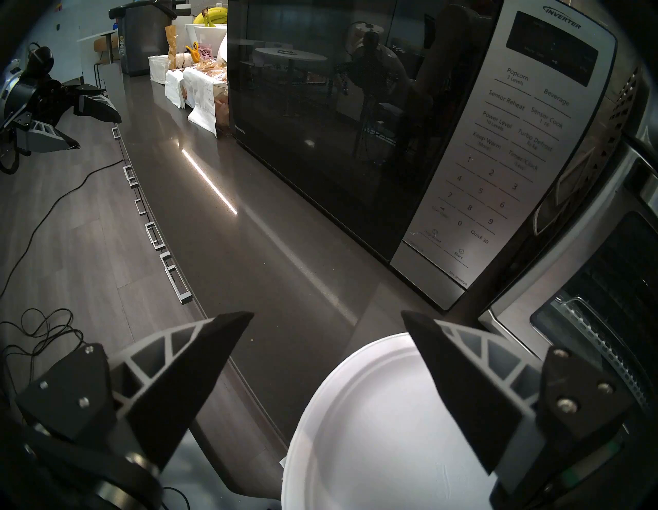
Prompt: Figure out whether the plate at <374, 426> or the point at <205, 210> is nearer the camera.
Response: plate at <374, 426>

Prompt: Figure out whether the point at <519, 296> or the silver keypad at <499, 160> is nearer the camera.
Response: silver keypad at <499, 160>

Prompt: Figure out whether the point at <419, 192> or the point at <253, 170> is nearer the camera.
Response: point at <419, 192>

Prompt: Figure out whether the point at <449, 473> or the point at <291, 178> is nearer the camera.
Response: point at <449, 473>

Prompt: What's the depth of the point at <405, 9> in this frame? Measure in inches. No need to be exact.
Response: 7

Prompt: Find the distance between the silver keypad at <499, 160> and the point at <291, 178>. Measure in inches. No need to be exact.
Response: 11

